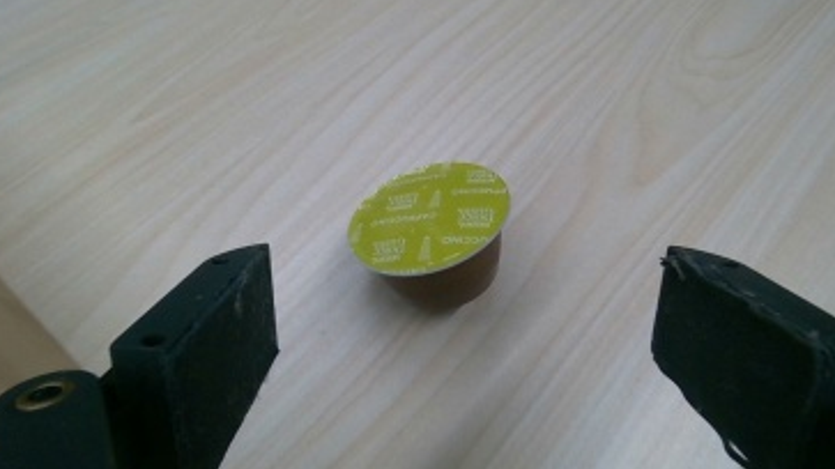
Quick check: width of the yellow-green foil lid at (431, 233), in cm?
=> The true width of the yellow-green foil lid at (431, 233) is 5.3 cm.
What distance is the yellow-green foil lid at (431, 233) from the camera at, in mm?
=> The yellow-green foil lid at (431, 233) has a depth from the camera of 155 mm.
